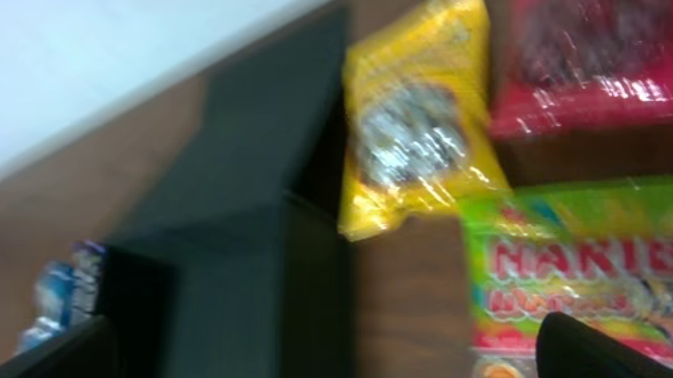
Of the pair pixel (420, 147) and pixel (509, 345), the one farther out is pixel (420, 147).
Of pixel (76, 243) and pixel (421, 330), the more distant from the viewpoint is pixel (76, 243).
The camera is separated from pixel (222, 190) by 0.293 metres.
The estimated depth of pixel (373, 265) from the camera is 0.294 metres.
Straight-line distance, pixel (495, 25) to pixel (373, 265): 0.191 metres.
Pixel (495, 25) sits 0.310 metres from the camera.
